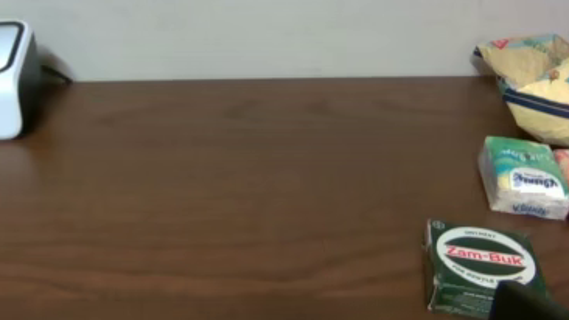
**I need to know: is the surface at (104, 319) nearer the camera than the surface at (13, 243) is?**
yes

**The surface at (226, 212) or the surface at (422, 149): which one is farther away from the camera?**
the surface at (422, 149)

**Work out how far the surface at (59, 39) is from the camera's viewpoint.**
22.4 in

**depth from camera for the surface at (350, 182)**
17.3 in

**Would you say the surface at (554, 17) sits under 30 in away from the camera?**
yes

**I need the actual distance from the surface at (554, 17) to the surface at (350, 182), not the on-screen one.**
14.3 in

